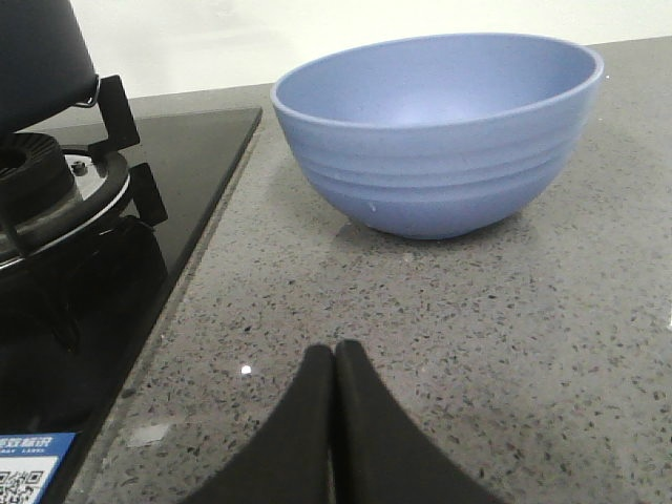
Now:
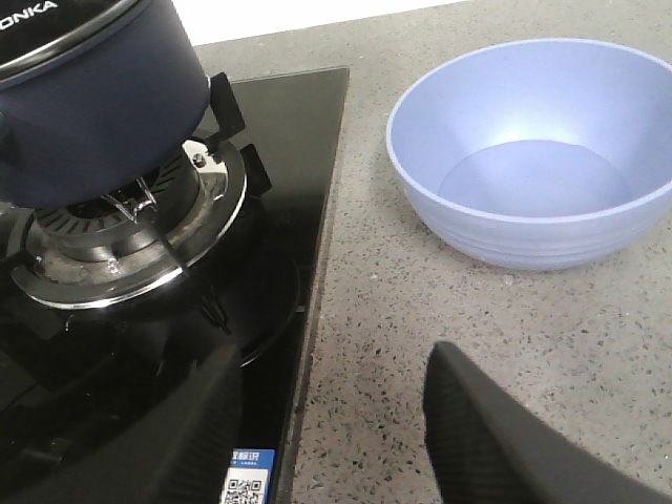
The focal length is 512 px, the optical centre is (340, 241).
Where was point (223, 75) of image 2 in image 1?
[117, 79]
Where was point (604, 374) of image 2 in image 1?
[516, 334]
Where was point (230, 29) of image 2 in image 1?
[149, 85]
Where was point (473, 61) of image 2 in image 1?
[372, 53]
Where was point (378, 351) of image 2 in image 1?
[248, 328]
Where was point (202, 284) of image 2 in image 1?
[43, 273]
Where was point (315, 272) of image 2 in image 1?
[187, 259]
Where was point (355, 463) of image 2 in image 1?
[190, 450]
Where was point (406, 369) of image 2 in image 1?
[279, 343]
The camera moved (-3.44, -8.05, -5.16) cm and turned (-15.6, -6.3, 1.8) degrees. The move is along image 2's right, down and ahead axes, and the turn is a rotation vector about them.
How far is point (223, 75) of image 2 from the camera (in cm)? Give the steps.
Same point in image 1: (117, 79)
Lens distortion: small
Corrected for the turn = (117, 79) rotated by (15.6, 6.3, -1.8) degrees = (149, -74)
Disparity in y = -74 - 75 = -149 px
Pixels from centre = -74 - 241 = -315 px
Depth = (focal length * move down - pixels from centre * move ahead) / disparity = (512 * (-8.05) - (-315) * (-5.16)) / (-149) = (-4121.6 - 1625.4) / (-149) = -5747 / (-149) = 38.6 cm
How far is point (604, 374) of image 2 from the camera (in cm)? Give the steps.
Same point in image 1: (516, 334)
Lens distortion: small
Corrected for the turn = (516, 334) rotated by (15.6, 6.3, -1.8) degrees = (580, 188)
Disparity in y = 188 - 374 = -186 px
Pixels from centre = 188 - 241 = -53 px
Depth = (focal length * move down - pixels from centre * move ahead) / disparity = (512 * (-8.05) - (-53) * (-5.16)) / (-186) = (-4121.6 - 273.48) / (-186) = -4395.08 / (-186) = 23.6 cm
